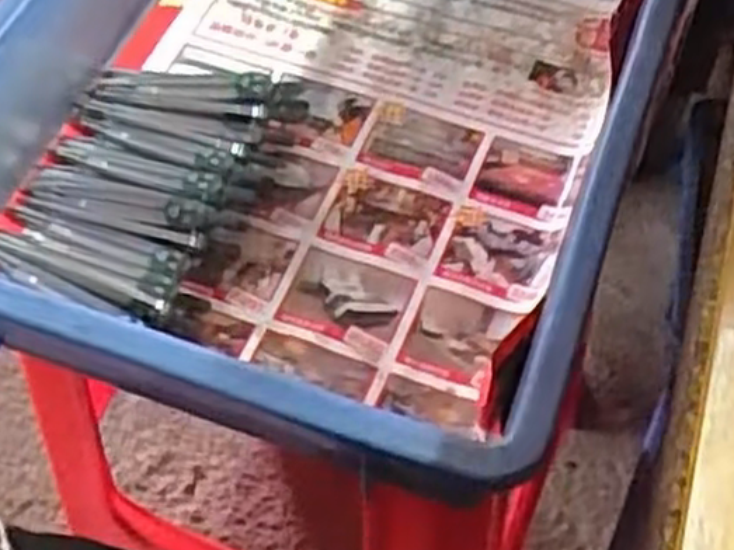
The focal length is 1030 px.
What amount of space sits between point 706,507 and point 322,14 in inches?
15.00

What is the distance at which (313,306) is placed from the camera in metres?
0.466

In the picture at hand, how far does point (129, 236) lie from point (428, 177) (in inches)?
5.72

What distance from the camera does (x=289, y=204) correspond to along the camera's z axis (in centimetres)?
49.4

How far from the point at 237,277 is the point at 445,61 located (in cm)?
16.7

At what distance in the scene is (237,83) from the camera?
51.5 cm

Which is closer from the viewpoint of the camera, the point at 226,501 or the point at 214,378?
the point at 214,378

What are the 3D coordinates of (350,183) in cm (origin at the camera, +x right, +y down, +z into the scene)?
(-0.9, -4.5, 50.1)

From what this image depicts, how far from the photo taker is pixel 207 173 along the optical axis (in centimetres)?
48.1

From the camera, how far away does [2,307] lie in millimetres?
378

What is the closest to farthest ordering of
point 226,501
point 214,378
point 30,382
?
1. point 214,378
2. point 30,382
3. point 226,501

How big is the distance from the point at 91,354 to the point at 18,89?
20.2cm

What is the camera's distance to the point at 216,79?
1.718 feet

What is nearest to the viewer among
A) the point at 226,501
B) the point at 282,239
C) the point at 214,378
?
the point at 214,378

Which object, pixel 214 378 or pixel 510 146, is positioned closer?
pixel 214 378

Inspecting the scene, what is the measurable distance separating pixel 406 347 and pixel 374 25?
0.196 meters

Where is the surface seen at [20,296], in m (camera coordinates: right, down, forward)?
(-0.128, 0.008, 0.376)

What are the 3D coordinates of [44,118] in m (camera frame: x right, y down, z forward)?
(-0.165, -0.080, 0.517)

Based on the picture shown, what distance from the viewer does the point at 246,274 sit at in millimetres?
470

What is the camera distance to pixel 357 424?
35.1 centimetres

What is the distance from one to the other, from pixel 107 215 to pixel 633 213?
757 mm

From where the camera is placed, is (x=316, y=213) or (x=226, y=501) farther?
(x=226, y=501)

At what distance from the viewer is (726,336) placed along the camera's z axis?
27.1cm
